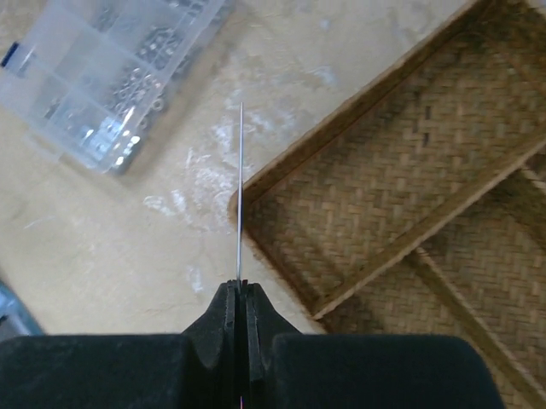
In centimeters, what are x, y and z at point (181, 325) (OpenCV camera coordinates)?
(-8.1, 10.6, 31.9)

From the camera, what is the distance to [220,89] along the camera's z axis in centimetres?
33.8

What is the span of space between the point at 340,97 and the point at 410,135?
2.62 inches

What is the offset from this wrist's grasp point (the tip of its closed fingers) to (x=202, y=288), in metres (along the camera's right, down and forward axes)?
(-0.049, 0.036, 0.175)

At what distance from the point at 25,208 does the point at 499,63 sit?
445mm

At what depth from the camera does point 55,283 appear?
1.096 feet

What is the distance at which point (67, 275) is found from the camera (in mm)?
334

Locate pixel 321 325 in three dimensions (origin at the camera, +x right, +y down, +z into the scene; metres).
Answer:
(0.036, 0.092, 0.285)

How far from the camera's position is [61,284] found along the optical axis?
333mm

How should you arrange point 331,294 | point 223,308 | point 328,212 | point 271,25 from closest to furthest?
point 223,308 < point 331,294 < point 328,212 < point 271,25

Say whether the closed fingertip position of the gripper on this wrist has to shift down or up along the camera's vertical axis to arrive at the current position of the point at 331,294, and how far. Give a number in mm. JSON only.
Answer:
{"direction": "down", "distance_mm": 32}

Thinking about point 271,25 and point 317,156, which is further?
point 271,25

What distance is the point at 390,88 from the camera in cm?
30.4

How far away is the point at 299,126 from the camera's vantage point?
1.072 feet

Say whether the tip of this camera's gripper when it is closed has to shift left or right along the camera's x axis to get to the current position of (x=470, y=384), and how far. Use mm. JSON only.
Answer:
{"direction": "right", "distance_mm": 29}

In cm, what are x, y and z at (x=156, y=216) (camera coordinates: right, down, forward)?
(-10.7, 1.1, 33.1)

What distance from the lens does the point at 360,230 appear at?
12.24 inches

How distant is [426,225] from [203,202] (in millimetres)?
181

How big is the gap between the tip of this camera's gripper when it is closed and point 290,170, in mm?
180

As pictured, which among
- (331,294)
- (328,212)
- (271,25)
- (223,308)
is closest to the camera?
(223,308)

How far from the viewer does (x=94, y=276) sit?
331 millimetres

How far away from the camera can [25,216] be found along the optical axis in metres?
0.34

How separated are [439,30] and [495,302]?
20.7 cm

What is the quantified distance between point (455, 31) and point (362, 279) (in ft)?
0.68

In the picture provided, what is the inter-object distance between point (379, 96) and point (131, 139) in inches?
8.13

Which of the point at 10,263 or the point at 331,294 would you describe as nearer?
the point at 331,294
